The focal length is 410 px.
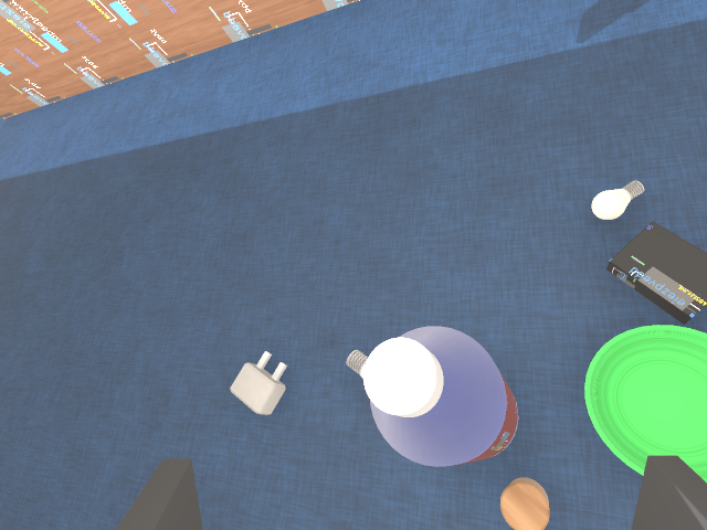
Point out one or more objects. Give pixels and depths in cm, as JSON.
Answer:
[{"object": "box", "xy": [664, 271], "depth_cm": 29.0}, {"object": "charger", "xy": [260, 385], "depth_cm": 37.9}, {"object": "cylinder", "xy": [525, 505], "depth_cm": 24.6}, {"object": "bulb", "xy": [615, 200], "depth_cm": 31.8}, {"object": "bowl", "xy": [652, 395], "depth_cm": 27.9}, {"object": "bottle", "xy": [460, 405], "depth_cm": 17.9}]

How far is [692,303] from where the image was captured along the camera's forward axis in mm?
276

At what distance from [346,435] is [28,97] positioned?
971mm

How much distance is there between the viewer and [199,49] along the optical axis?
689 mm

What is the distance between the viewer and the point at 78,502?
440mm

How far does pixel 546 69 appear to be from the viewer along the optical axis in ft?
1.361

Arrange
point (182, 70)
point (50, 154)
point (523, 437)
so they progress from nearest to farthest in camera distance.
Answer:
point (523, 437)
point (182, 70)
point (50, 154)

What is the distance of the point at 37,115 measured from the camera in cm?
86.7

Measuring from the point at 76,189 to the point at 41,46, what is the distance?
273 millimetres

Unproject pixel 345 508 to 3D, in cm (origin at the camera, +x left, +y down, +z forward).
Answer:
(0.7, 19.7, 33.3)

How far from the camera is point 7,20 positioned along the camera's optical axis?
2.224 ft

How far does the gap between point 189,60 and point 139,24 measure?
8.4 centimetres

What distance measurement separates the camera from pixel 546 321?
1.070 ft

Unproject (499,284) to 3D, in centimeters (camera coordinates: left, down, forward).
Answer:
(-12.5, 1.7, 35.2)

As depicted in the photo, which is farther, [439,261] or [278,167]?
[278,167]

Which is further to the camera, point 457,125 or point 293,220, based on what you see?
point 293,220

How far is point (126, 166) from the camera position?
0.655m

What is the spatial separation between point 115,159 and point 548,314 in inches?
26.86
